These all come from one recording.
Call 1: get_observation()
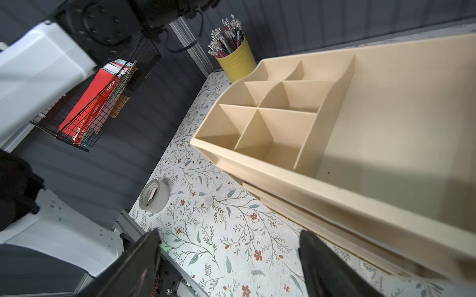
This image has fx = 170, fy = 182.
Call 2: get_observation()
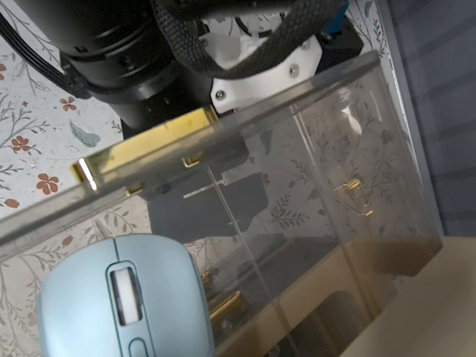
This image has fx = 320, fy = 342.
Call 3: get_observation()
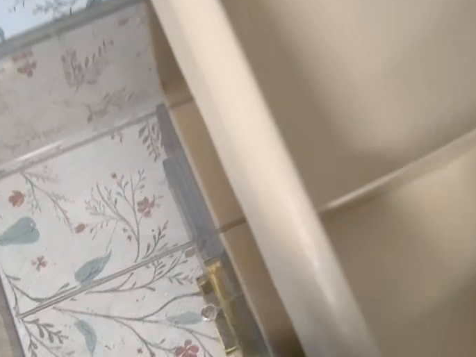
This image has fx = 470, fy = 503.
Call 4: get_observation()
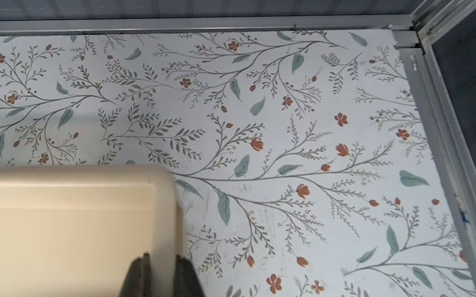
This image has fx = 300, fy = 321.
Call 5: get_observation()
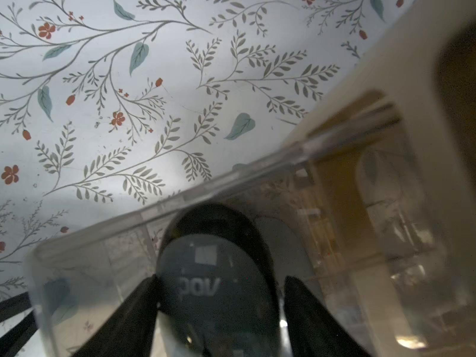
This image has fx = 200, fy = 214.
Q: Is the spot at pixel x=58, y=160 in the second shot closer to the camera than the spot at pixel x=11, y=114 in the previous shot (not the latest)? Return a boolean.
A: True
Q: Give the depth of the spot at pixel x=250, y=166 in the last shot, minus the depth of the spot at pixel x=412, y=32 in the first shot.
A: -23 centimeters.
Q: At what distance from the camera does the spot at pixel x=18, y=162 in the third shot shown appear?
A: 36 centimeters.
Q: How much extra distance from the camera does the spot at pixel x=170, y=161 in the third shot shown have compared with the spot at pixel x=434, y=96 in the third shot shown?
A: 24 centimeters.
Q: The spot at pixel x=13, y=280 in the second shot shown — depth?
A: 28 centimeters.
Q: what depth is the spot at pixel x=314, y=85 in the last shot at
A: 20 centimeters.
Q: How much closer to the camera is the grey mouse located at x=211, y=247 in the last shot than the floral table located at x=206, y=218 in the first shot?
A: 38 centimeters.
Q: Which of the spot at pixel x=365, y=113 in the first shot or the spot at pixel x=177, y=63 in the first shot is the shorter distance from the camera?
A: The spot at pixel x=365, y=113 in the first shot.
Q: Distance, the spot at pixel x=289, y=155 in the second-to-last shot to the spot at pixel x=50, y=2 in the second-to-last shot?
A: 42 centimeters.
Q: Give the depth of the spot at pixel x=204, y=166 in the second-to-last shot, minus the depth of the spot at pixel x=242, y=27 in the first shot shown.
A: -24 centimeters.
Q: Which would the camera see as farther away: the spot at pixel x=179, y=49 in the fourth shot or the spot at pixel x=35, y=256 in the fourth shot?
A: The spot at pixel x=179, y=49 in the fourth shot.
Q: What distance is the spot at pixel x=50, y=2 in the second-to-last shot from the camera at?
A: 39 centimeters.
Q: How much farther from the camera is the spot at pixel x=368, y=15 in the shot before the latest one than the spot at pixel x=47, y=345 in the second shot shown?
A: 42 centimeters.
